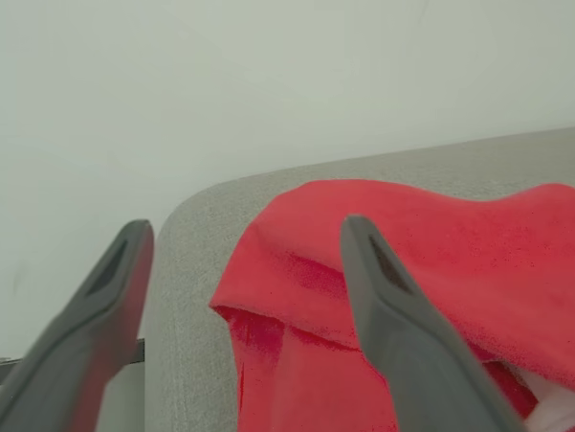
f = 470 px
- the spot at (93, 99) depth from viewpoint: 18.5 inches
- the spot at (248, 88) camera depth: 19.6 inches
- the spot at (115, 130) distance to camera: 19.5 inches
- true distance the spot at (248, 88) to the spot at (4, 79): 9.7 inches
- camera-to-spot at (341, 11) distance: 18.5 inches
